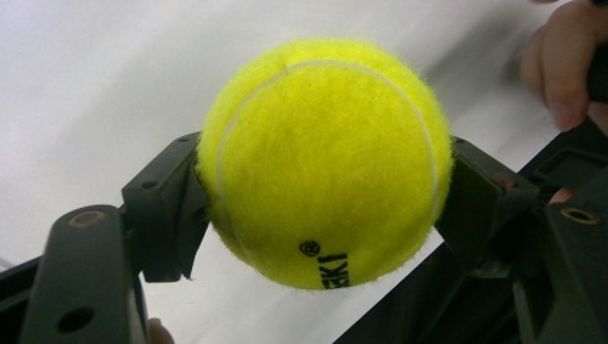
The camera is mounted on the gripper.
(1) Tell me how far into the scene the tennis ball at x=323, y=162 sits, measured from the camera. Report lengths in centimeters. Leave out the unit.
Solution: 7.5
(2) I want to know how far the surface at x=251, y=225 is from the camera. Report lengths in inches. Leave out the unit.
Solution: 3.3
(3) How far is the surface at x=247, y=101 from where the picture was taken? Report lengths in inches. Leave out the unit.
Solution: 3.1
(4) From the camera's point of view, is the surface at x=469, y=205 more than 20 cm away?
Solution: No
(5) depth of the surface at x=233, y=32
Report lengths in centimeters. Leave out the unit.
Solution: 16.7
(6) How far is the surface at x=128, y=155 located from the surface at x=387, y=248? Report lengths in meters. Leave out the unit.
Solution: 0.135
